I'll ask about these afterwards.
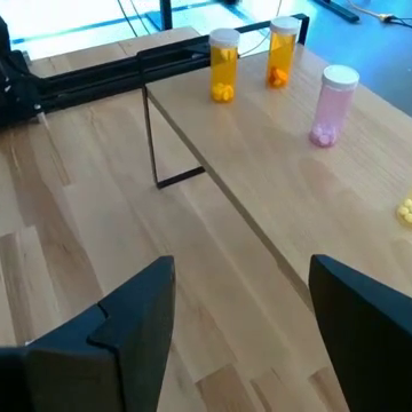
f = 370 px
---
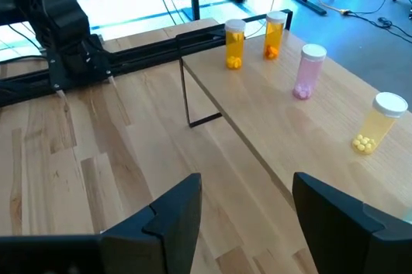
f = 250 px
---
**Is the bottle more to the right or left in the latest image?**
right

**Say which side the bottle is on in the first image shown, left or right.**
right

